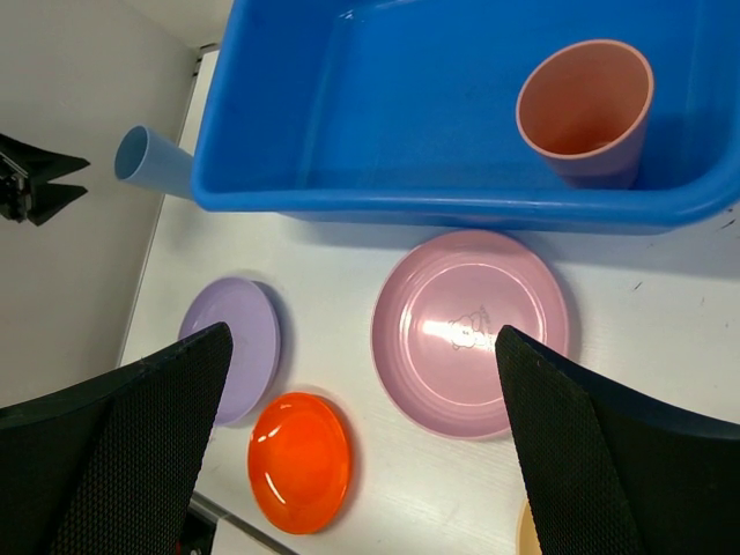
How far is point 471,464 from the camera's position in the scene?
42.3cm

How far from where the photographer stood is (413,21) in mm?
577

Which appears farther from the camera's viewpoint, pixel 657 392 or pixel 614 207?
pixel 657 392

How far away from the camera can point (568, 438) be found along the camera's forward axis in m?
0.092

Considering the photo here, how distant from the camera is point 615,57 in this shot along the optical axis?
31.0 cm

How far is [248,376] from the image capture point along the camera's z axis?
594 millimetres

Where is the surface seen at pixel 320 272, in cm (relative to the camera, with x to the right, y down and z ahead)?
(-7.5, -0.2, 57.1)

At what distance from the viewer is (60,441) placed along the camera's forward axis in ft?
0.230

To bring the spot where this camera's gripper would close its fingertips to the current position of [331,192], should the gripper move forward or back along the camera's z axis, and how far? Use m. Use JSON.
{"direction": "forward", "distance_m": 0.244}

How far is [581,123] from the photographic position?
38.0cm

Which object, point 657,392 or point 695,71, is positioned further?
point 695,71

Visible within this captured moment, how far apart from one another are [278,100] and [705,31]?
1.488ft

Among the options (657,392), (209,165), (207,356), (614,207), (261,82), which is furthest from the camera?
(261,82)

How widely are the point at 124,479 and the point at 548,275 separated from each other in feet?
1.229

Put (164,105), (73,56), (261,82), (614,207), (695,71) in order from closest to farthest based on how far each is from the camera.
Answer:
1. (614,207)
2. (695,71)
3. (261,82)
4. (73,56)
5. (164,105)

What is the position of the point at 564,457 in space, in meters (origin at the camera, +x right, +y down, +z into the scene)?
(0.038, 0.038, 0.093)

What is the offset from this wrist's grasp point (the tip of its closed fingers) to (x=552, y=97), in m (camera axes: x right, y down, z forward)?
(0.138, -0.155, 0.197)

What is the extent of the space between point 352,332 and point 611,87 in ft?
1.143

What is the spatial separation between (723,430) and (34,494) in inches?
3.97

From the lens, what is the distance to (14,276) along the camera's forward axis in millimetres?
693

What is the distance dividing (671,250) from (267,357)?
1.501 feet

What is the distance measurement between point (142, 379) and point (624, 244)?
402 millimetres

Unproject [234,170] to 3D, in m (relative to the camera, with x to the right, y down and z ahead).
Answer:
(-0.172, -0.122, 0.534)

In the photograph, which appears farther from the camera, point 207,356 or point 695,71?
point 695,71

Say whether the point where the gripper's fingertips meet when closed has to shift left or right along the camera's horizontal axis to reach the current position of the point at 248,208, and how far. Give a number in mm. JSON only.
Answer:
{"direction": "left", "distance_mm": 127}

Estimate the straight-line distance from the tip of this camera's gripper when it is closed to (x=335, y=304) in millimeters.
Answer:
402

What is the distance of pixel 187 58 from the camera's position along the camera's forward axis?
87.7 centimetres
